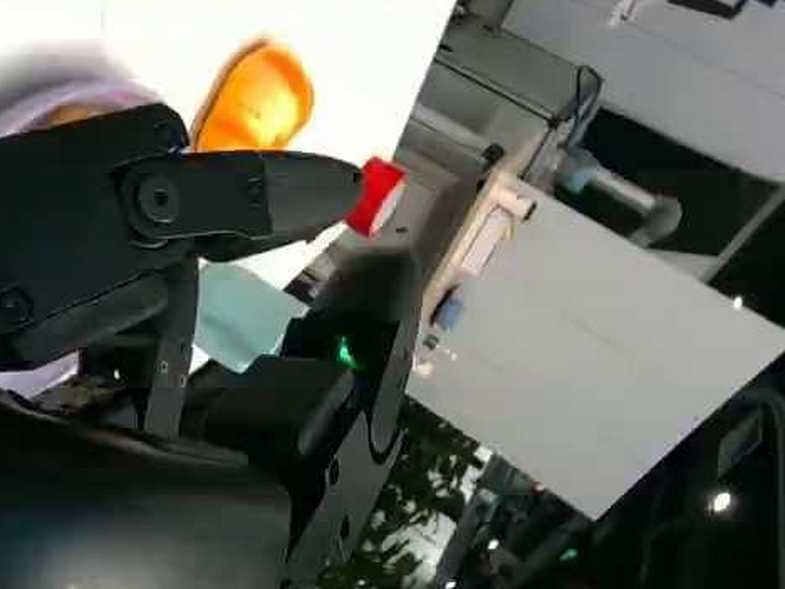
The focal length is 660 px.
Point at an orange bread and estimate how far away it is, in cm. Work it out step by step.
Pixel: (257, 93)
Endpoints: (215, 85), (300, 128)
Apparent size = √((300 − 215)² + (128 − 85)²) = 95 px
True size ≈ 6.3 cm
Depth = focal length × true size / apparent size = 660 × 6.3 / 95 = 43.8 cm
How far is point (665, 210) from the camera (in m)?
2.08
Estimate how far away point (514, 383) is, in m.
2.29
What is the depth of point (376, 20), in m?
0.58
